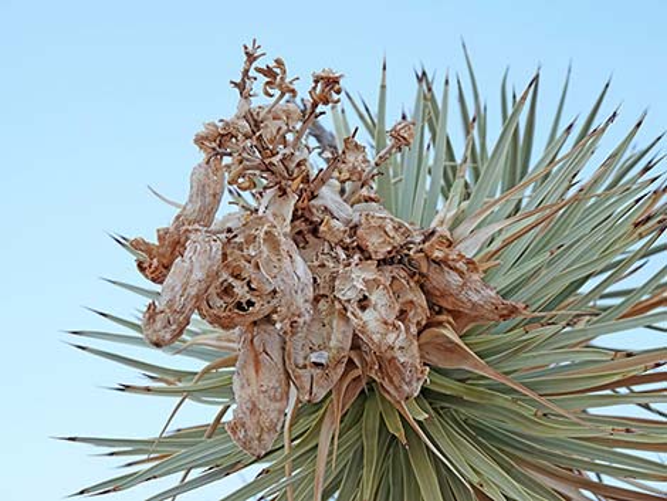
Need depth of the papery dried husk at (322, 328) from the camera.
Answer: Approx. 76.0 cm
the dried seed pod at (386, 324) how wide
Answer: Approx. 3.8 cm
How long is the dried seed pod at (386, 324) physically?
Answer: Approx. 7.3 cm
